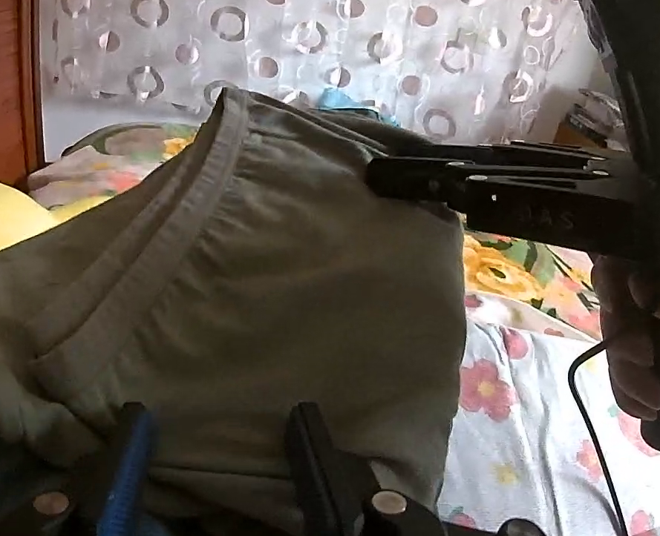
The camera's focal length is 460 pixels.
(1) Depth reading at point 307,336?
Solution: 13.0 centimeters
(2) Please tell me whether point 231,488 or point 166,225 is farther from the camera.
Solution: point 166,225
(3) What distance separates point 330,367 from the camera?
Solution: 12.4 centimeters
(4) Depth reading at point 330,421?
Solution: 11.3 centimeters
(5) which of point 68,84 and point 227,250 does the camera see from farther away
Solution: point 68,84
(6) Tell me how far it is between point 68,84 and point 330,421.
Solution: 202.0 centimeters
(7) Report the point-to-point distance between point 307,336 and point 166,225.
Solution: 6.1 centimeters
